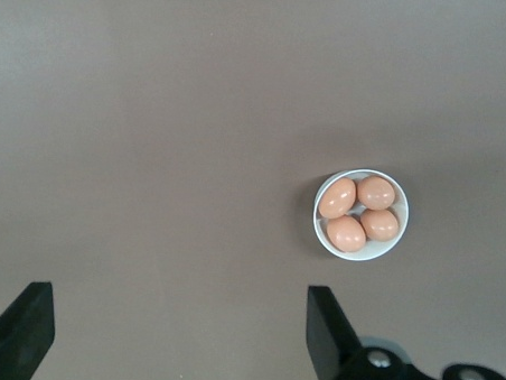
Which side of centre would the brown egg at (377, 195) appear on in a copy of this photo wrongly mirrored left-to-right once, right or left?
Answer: left
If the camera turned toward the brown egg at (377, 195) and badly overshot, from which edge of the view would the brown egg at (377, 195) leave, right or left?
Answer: left
